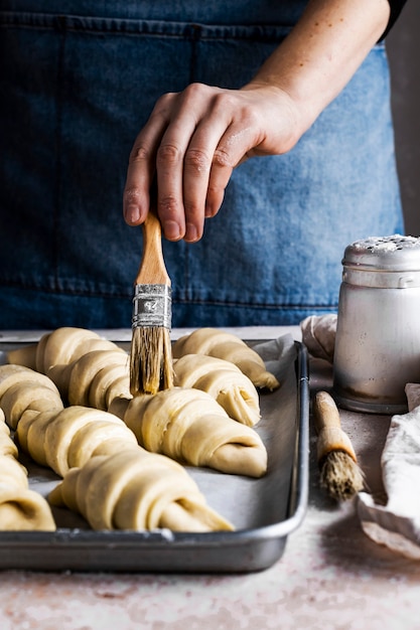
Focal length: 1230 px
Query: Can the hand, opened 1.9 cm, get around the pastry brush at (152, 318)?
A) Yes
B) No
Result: B
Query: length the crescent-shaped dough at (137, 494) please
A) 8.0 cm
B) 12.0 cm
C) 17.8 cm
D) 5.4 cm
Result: B
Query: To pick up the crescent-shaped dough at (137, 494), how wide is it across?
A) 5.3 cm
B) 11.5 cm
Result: A
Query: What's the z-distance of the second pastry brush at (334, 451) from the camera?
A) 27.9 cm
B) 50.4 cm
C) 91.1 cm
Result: C
